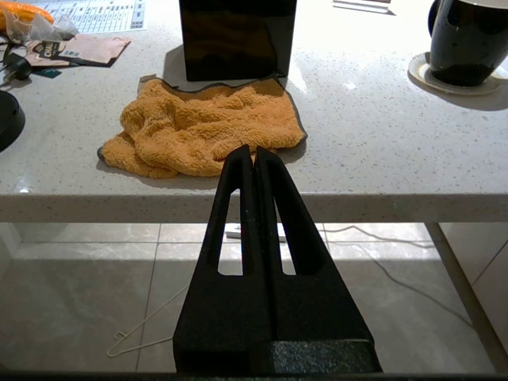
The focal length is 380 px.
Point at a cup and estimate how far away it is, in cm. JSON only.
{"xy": [481, 14], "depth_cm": 39.8}
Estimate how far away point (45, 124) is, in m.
0.420
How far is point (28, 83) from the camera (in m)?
0.495
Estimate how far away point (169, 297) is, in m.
1.329
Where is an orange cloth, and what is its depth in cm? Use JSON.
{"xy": [185, 127], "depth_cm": 37.0}
